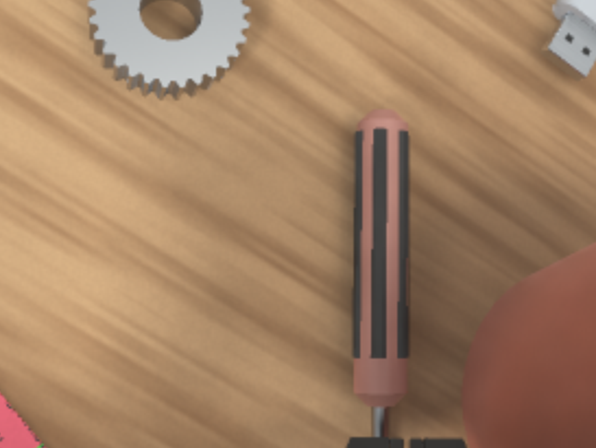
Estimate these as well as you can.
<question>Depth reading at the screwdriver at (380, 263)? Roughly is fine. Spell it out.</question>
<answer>twenty centimetres</answer>
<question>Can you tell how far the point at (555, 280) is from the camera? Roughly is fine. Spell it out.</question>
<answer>seventeen centimetres</answer>
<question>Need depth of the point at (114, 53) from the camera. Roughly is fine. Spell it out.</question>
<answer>nineteen centimetres</answer>
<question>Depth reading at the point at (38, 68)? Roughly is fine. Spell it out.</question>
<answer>twenty centimetres</answer>
